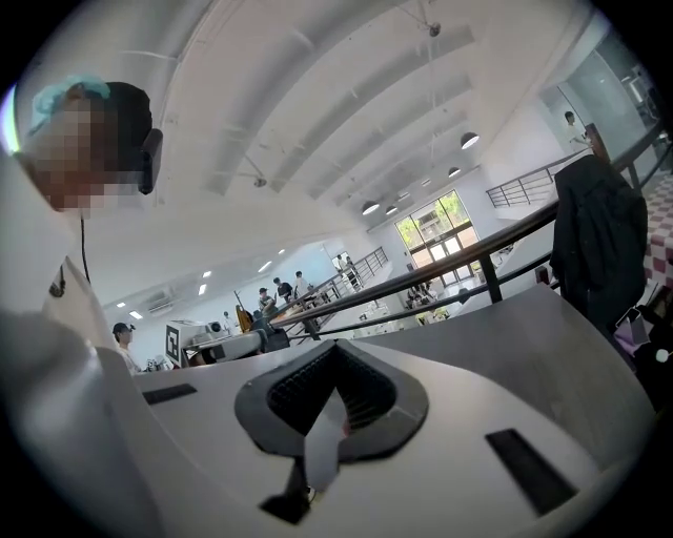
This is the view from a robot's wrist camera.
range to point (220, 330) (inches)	9.7
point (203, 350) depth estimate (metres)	0.171
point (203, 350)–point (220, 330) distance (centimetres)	7.9
